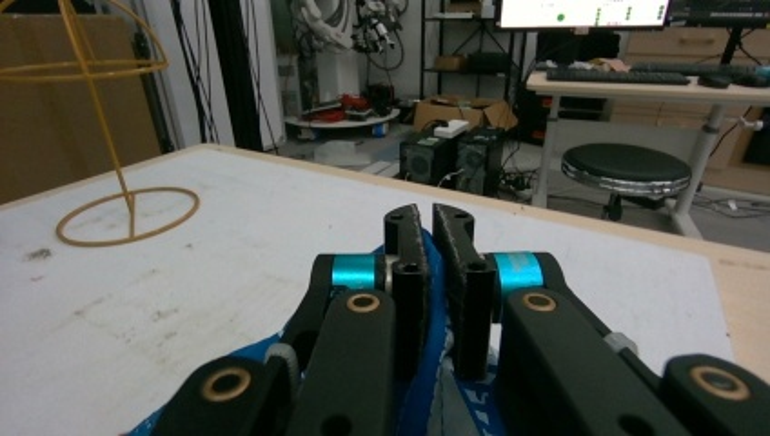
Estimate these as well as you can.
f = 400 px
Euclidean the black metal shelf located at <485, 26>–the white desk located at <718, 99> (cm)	224.2
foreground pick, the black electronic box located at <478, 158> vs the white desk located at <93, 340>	white desk
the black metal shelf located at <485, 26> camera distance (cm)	307.2
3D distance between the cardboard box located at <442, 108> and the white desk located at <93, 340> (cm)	258.2
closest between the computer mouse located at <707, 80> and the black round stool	black round stool
